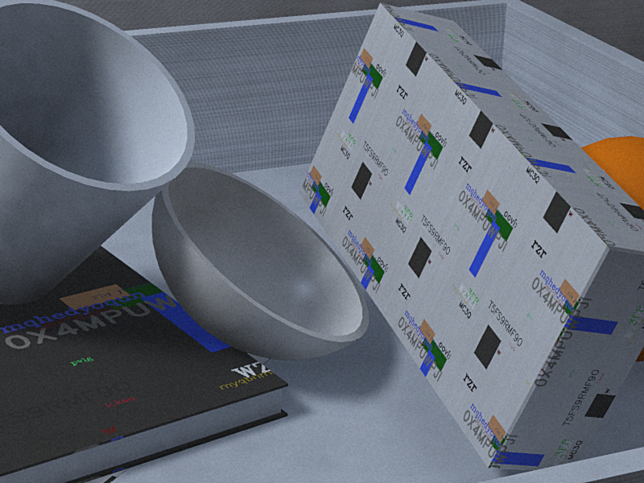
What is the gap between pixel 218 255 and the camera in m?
0.577

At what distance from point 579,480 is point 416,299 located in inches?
6.78

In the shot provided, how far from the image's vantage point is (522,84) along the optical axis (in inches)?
29.53

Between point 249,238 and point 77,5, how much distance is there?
48.9 cm

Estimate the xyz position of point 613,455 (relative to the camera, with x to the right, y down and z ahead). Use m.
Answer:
(0.070, 0.051, 0.365)

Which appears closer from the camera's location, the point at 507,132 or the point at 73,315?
the point at 507,132

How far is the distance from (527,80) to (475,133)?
9.87 inches

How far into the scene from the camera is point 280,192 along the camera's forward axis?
70.9 centimetres

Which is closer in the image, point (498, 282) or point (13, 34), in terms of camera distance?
point (498, 282)

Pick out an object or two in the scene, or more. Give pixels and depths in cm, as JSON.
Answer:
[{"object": "box", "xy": [482, 240], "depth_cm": 49.2}]

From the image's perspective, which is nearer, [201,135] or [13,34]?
[13,34]

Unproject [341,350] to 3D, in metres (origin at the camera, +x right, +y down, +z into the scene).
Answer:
(0.007, 0.040, 0.566)

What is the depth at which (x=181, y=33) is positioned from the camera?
0.694 meters

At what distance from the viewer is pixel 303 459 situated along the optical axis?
49.6 centimetres

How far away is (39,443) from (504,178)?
0.554 ft

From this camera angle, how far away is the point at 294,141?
737mm

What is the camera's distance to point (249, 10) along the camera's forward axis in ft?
3.497

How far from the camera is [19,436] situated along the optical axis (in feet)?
1.573
